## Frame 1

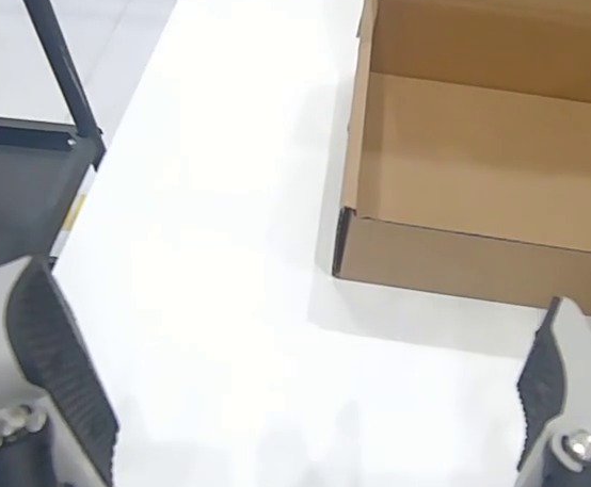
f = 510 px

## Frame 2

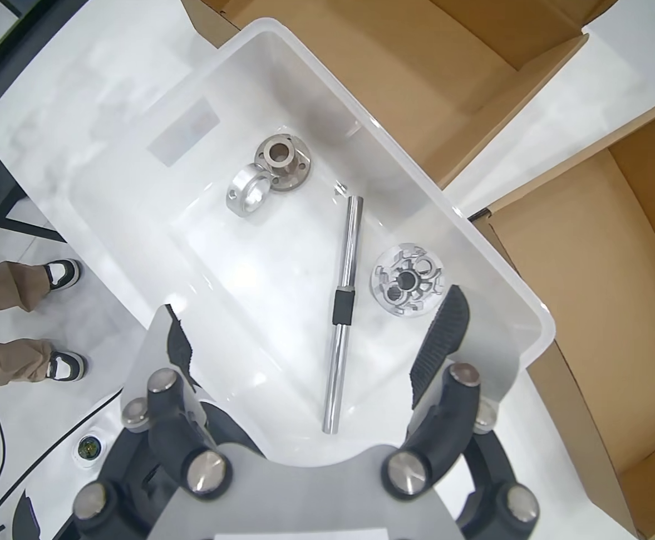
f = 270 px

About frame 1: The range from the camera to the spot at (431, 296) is thirty centimetres.
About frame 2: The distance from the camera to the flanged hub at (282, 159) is twenty-five centimetres.
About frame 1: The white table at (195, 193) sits thirty-three centimetres from the camera.
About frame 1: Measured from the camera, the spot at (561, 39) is thirty-eight centimetres away.
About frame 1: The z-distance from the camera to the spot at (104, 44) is one hundred twenty-one centimetres.
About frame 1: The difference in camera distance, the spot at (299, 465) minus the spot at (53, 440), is sixteen centimetres.
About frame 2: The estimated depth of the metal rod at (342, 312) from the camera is twenty-four centimetres.
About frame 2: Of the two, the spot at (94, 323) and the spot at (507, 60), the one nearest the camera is the spot at (507, 60).
